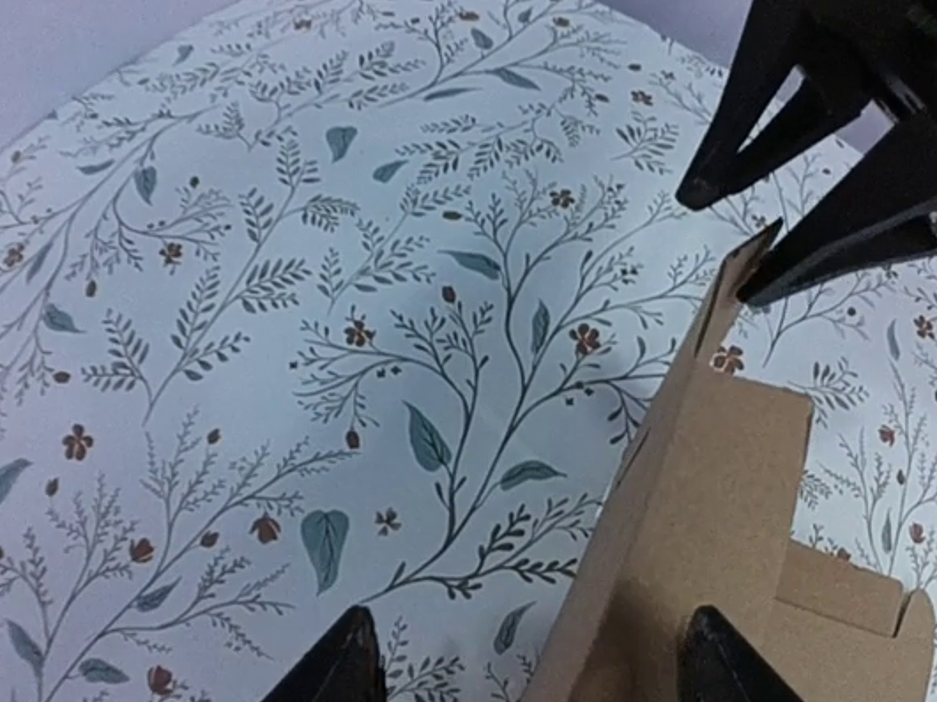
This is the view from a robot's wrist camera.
To line the gripper up with the box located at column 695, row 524, it needs to move 31 mm to the right.
The TCP, moving up or down in the tool frame to center on the box, needs to go 8 mm up.
The remaining forward travel before the fingers are even with the box is 21 mm.
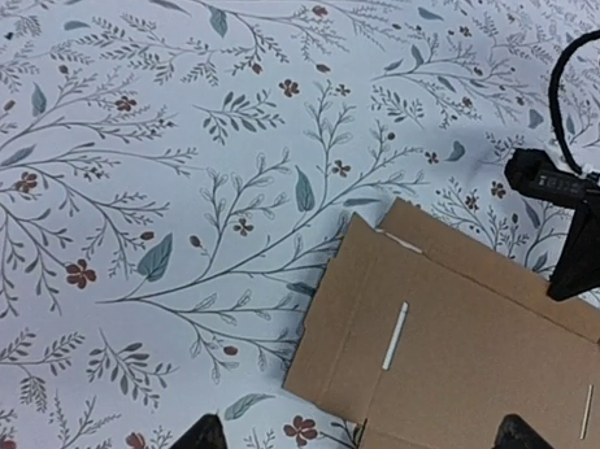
To line the gripper up with the box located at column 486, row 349, it needs to move 92 mm to the right.
The remaining forward travel before the fingers are even with the box is 174 mm.
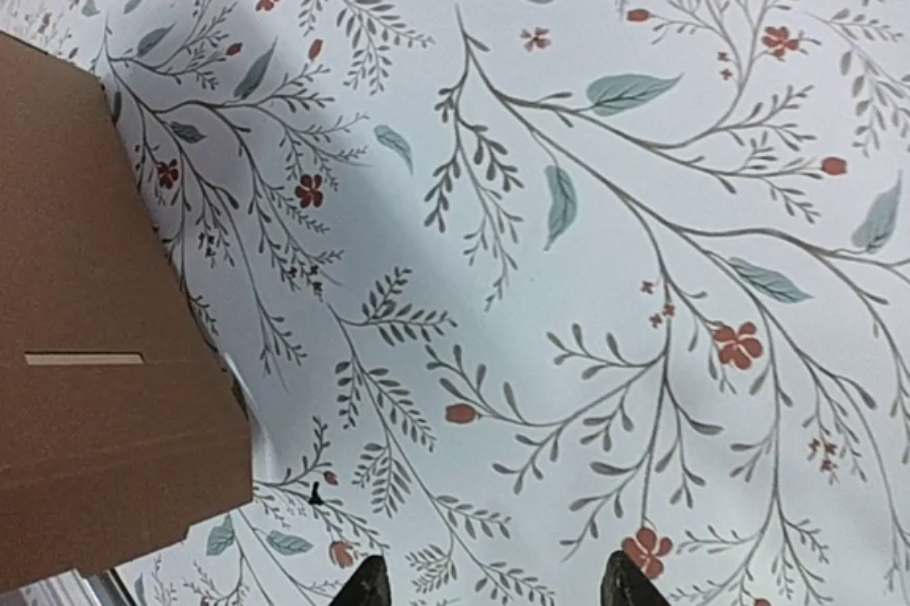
To line the gripper up with the box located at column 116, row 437, it needs to move 116 mm to the left.
The remaining forward travel before the fingers are even with the box is 43 mm.
